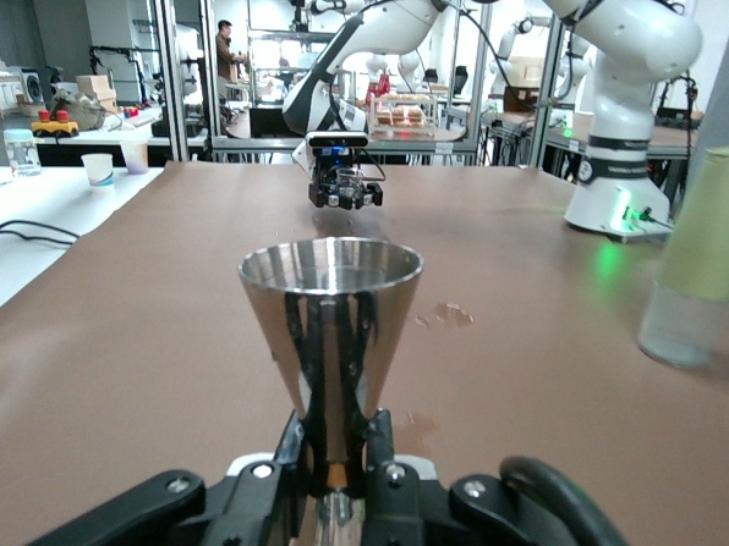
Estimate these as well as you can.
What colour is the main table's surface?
The main table's surface is brown.
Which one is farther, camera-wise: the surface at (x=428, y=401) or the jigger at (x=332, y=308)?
the surface at (x=428, y=401)
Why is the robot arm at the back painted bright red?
It isn't red; it's white.
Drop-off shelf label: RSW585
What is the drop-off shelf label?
RSW585
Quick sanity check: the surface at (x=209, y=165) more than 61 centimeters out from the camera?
yep
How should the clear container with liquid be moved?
Keep it upright and move it slowly so the liquid doesn't spill.
